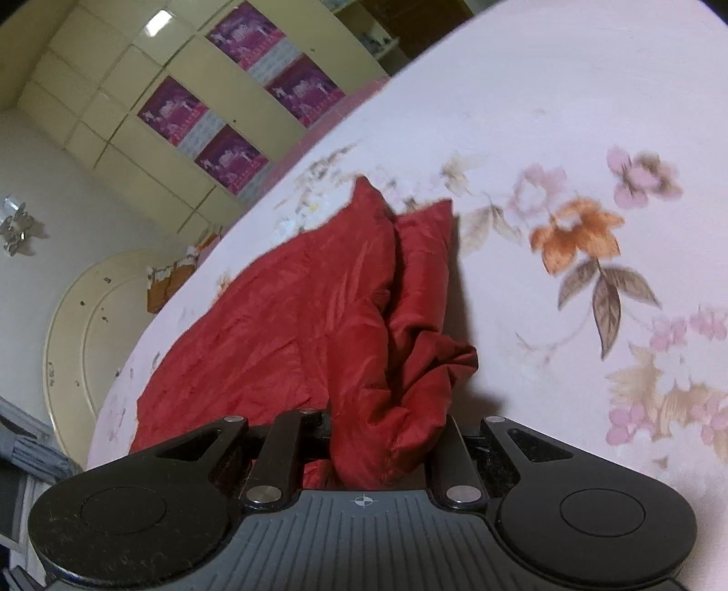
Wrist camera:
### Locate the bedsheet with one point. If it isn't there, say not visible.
569,136

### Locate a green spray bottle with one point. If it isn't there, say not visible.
not visible

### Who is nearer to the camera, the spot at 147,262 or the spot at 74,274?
The spot at 74,274.

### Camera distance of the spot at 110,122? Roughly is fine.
Approximately 6 feet.

